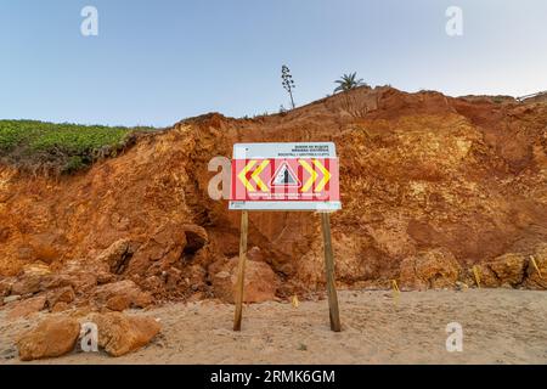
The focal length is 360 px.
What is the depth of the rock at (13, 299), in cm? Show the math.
Edge pixels: (3, 301), (20, 295)
Real size ≈ 43.8 cm
Size in the image = sqrt((20 - 3)^2 + (301 - 295)^2) = 18 px
Depth = focal length * real size / size in the image = 360 * 43.8 / 18 = 876.0 cm
